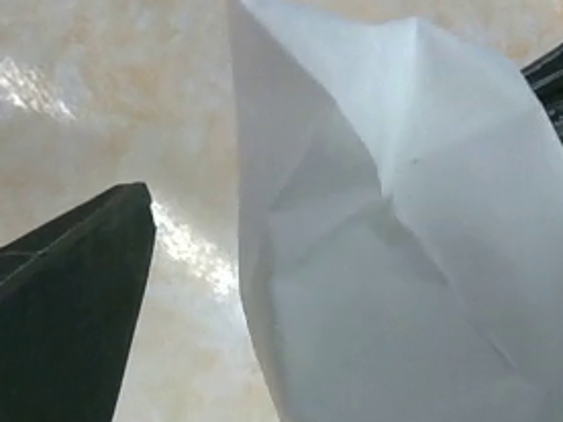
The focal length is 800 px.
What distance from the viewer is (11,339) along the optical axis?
0.102 meters

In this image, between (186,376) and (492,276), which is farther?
(186,376)

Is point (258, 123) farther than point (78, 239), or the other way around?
point (258, 123)

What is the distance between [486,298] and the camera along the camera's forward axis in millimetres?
132

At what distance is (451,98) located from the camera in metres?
0.138

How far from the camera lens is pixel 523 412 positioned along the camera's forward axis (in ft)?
0.433

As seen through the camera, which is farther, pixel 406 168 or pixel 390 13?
pixel 390 13

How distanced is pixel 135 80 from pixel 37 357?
0.961 ft

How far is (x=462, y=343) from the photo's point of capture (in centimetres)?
13.3

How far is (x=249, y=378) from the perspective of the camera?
1.365 ft

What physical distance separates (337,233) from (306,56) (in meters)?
0.030

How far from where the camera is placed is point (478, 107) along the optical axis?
13.7 cm

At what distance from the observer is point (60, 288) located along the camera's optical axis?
116 millimetres

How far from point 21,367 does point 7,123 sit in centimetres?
27.4

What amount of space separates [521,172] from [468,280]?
0.83 inches

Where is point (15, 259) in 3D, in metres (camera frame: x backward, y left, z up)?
(-0.112, 0.035, -0.006)

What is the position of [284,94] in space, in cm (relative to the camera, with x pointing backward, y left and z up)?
(-13.6, -0.1, 2.0)

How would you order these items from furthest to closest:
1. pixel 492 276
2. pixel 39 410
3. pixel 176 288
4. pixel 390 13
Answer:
pixel 390 13 → pixel 176 288 → pixel 492 276 → pixel 39 410

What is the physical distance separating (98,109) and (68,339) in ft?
0.897

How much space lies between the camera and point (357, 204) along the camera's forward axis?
0.441 ft

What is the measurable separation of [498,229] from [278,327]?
1.62 inches

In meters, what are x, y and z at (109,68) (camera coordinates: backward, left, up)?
(-0.382, 0.081, 0.068)

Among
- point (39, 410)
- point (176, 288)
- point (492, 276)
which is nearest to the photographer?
point (39, 410)
